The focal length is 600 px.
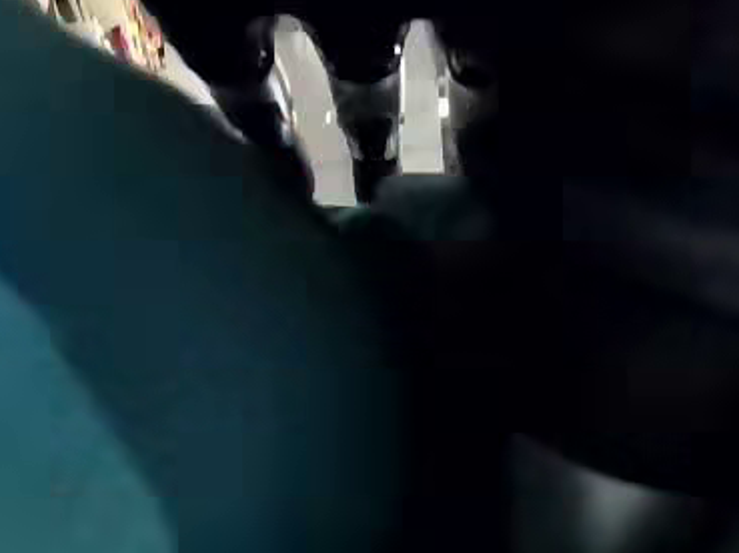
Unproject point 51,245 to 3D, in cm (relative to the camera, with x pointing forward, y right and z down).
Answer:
(6.1, -2.9, -0.2)

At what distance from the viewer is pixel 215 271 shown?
6.6cm

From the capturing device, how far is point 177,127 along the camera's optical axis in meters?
0.072

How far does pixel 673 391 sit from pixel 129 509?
0.055 metres

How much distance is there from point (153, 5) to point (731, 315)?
0.076 m

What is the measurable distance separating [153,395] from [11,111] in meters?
0.029

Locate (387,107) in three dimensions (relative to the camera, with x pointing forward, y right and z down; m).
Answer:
(0.108, 0.004, -0.028)

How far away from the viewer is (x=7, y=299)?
0.193ft

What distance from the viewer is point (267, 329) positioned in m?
0.066

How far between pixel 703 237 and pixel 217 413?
0.050m

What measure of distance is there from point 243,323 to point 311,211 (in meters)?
0.020

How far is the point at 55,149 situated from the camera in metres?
0.064

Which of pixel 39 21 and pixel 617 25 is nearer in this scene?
pixel 617 25

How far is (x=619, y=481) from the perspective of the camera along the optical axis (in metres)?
0.063

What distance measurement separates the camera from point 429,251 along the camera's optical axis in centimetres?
8.2

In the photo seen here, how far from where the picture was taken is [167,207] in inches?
2.62

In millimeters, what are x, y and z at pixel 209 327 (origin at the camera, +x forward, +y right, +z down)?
(63, -16, 5)

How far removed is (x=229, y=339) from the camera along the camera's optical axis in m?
0.064

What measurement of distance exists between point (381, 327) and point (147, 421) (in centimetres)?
2.8
